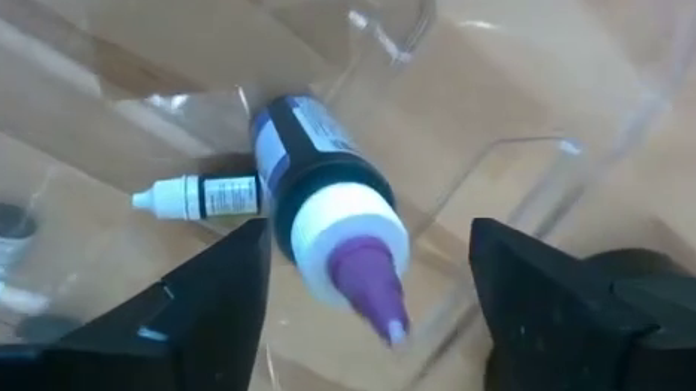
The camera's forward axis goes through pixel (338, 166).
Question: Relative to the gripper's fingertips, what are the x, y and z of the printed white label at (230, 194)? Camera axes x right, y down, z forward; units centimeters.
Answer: [-5.1, -0.7, 7.8]

